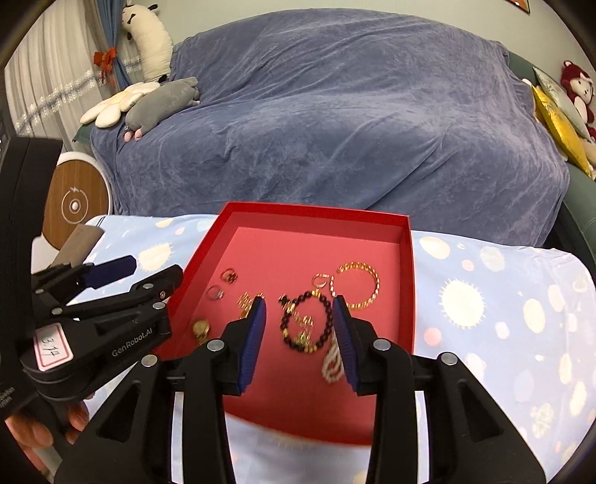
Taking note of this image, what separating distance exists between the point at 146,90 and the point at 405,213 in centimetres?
137.0

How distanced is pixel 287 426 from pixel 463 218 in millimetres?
772

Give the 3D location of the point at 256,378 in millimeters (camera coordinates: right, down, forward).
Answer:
(-42, 136, 197)

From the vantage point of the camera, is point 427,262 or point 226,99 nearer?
point 427,262

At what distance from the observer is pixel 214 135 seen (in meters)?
0.709

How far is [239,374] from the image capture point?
0.066 m

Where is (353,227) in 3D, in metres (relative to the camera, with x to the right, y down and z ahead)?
(0.070, -0.018, 0.285)

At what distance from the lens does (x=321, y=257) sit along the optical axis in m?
0.286

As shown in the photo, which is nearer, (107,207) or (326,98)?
(326,98)

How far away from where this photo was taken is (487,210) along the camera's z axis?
58.2 centimetres

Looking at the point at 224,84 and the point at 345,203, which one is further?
the point at 224,84

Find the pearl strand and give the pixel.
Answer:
(332, 363)

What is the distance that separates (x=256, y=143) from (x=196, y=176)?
0.953ft

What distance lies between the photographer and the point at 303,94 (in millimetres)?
805

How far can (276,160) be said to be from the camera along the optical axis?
2.290ft

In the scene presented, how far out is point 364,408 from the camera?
0.537ft

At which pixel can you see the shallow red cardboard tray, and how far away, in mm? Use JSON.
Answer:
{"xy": [408, 298], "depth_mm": 199}

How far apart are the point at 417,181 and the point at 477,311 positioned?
0.522m

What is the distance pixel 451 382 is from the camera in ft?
0.168
